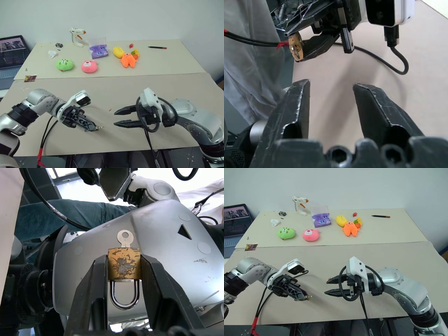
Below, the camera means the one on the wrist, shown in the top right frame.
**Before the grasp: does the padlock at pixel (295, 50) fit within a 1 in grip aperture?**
Yes.

